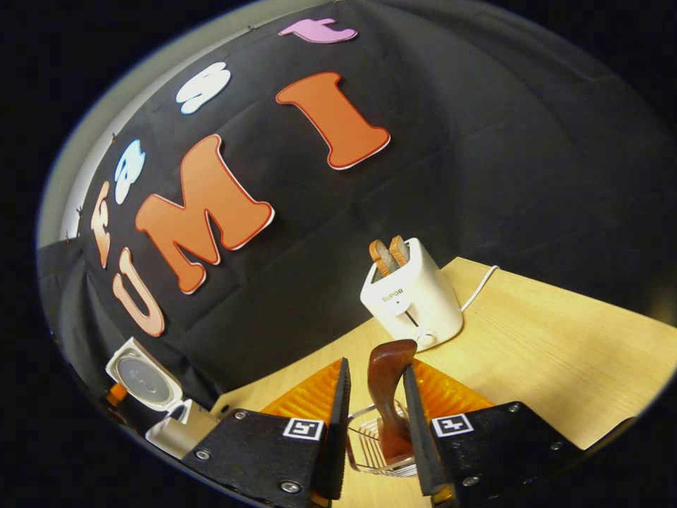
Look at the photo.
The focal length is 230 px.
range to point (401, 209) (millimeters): 508
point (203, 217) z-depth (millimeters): 466
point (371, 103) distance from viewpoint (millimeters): 423
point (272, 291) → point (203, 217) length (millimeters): 268
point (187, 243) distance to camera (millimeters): 479
